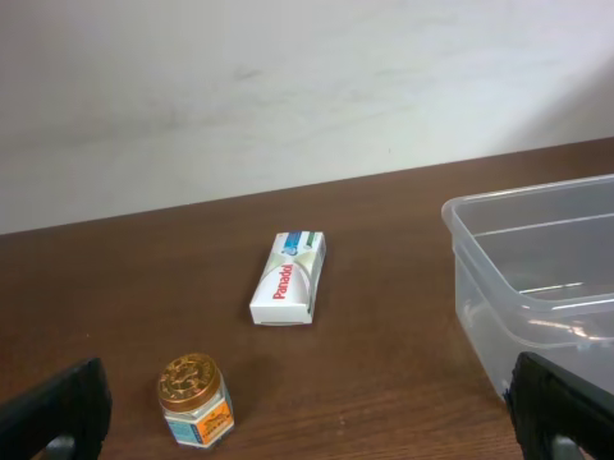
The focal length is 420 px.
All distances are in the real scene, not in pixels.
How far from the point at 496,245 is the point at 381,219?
189 millimetres

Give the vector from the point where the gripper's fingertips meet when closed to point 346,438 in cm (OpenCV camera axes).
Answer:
(2.4, 10.0, 16.8)

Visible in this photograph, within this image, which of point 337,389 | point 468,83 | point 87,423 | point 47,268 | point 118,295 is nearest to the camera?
point 87,423

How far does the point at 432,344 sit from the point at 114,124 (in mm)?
493

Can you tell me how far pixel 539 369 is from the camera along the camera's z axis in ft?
0.27

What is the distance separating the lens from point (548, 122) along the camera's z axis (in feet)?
1.98

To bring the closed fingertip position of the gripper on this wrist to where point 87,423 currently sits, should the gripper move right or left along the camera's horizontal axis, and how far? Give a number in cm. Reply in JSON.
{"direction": "left", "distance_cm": 4.7}

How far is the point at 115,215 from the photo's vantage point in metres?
0.63

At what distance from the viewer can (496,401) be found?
270 millimetres

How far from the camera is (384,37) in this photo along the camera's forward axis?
0.53m

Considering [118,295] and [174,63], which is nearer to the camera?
[118,295]

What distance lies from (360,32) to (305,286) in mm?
352

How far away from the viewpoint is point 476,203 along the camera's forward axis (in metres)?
0.31

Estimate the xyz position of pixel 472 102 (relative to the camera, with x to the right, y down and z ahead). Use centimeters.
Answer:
(23.5, -18.0, 58.2)

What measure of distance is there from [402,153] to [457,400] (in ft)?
1.34

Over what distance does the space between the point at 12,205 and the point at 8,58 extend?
20.9 cm

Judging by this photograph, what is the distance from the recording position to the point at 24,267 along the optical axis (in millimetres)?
526

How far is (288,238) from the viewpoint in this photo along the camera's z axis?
436 millimetres

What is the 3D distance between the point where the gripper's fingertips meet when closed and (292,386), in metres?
0.23

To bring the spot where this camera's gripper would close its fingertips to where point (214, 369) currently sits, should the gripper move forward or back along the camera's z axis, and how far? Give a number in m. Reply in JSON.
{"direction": "forward", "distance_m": 0.168}

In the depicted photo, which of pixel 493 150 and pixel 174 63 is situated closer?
pixel 174 63

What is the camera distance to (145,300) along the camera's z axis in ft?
1.40

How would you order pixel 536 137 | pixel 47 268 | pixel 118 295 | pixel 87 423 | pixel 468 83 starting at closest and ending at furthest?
pixel 87 423 < pixel 118 295 < pixel 47 268 < pixel 468 83 < pixel 536 137

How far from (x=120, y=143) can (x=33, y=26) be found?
6.52 inches

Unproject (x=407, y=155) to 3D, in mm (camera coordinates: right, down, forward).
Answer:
(149, -111, 612)

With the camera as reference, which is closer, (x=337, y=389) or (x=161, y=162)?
(x=337, y=389)

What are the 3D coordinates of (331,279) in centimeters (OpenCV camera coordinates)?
(2.5, 4.9, 41.4)
